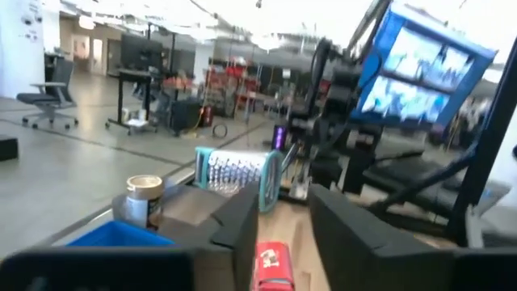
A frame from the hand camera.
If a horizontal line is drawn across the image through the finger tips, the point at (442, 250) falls below it.
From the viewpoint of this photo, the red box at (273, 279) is 28.6 cm away.
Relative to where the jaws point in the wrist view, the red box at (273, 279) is 17.8 cm down.
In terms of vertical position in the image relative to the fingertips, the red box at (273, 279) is further down.
